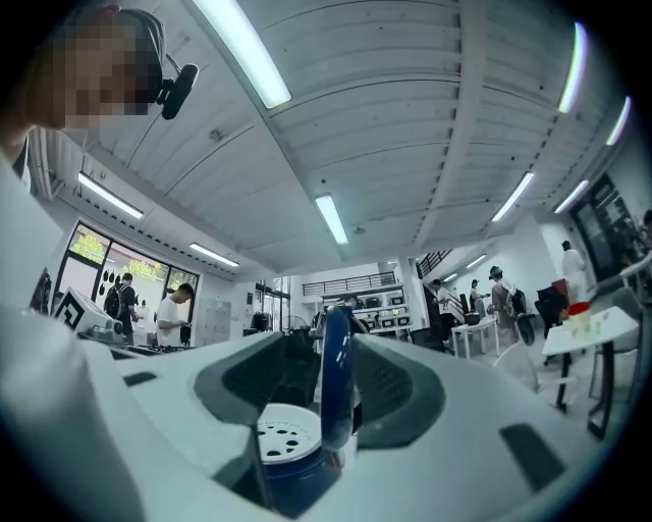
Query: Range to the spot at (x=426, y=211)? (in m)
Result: 2.331m
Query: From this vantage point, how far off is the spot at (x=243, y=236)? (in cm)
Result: 276.6cm
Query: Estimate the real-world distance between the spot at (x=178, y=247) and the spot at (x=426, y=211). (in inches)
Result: 206.6in
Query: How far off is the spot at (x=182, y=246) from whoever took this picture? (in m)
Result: 2.862m
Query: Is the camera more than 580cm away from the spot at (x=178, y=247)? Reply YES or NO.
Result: NO
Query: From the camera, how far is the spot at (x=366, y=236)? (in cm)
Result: 304.8cm
